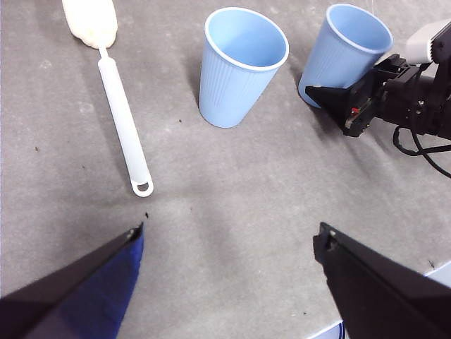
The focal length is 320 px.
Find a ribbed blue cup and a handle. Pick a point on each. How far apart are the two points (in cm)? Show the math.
Ribbed blue cup: at (246, 46), depth ≈ 34.8 cm
Handle: at (134, 155), depth ≈ 31.2 cm
Difference across the image ≈ 16.3 cm
Depth difference = 34.8 - 31.2 = 3.6 cm
Total distance = √(difference across the image² + depth difference²) = √(16.3² + 3.6²) = 16.7 cm
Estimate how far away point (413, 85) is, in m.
0.32
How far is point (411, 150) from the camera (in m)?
0.44
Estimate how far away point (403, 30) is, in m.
0.60
